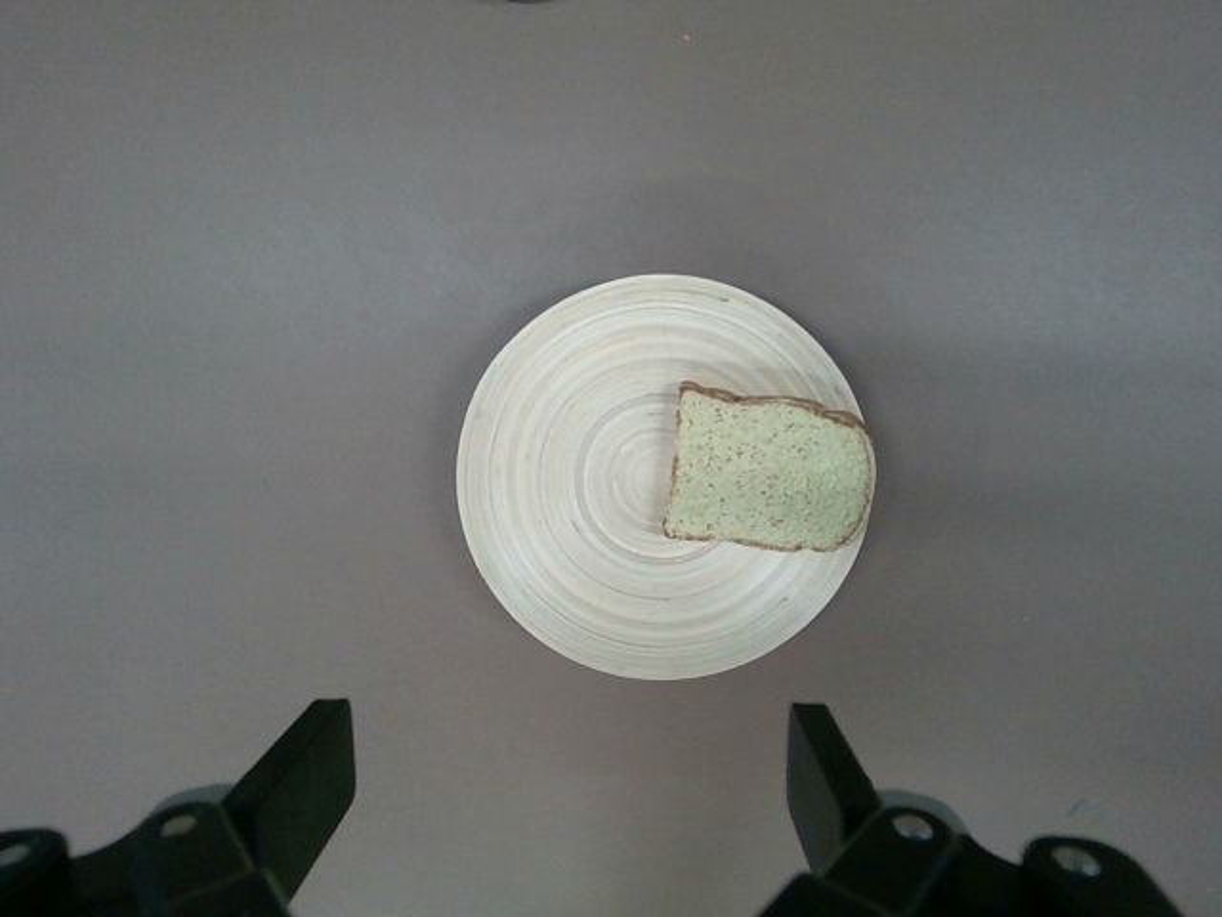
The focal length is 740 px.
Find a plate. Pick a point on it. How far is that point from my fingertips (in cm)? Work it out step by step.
Where the fingertips would meet: pixel (570, 746), depth: about 16.4 cm
Plate: pixel (566, 447), depth: about 56.1 cm
Ahead = object depth - fingertip depth = 56.1 - 16.4 = 39.7 cm
Right of the fingertips: about -2.8 cm
Down from the fingertips: about -7.6 cm
Total distance = sqrt(ahead^2 + right^2 + down^2) = sqrt(39.7^2 + (-2.8)^2 + (-7.6)^2) = 40.5 cm
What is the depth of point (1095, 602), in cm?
58.1
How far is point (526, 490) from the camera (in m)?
0.563
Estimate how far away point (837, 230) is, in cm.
53.7
